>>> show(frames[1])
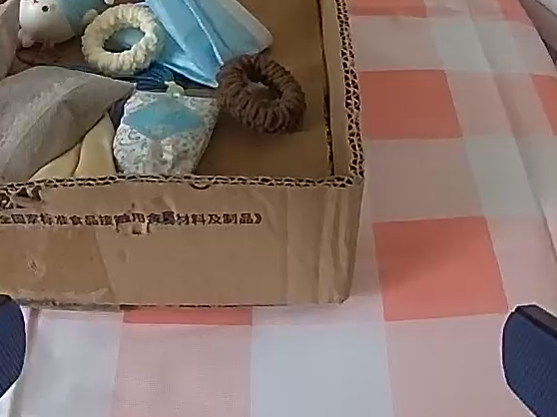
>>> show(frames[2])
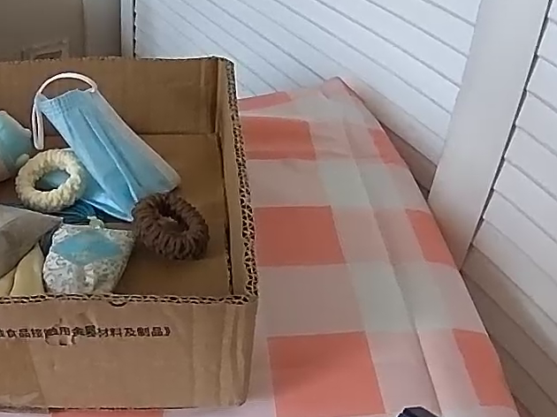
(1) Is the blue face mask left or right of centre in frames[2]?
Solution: Left.
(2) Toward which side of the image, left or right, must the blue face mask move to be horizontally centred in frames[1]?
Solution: Right.
